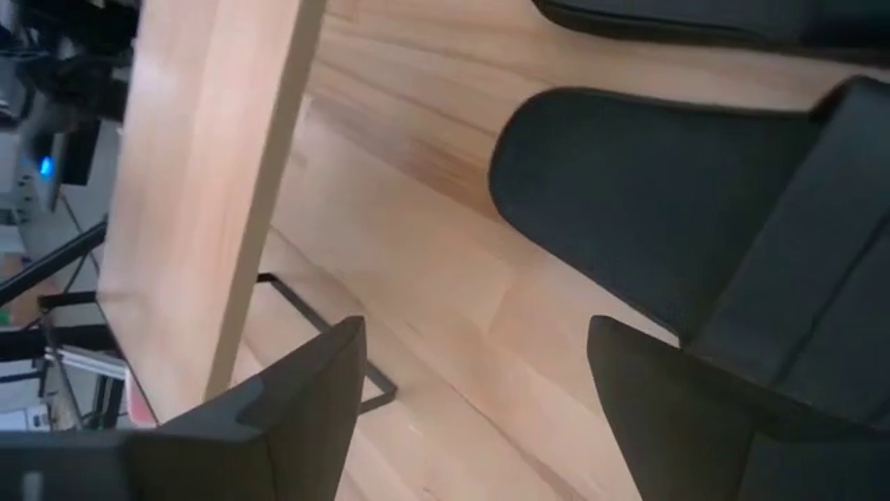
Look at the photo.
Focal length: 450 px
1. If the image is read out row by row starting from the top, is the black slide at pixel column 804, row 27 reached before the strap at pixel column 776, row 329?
yes
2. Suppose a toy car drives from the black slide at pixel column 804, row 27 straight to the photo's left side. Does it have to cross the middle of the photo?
yes
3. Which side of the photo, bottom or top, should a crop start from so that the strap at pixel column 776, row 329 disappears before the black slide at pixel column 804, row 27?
bottom
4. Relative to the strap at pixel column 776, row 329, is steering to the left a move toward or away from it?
away from
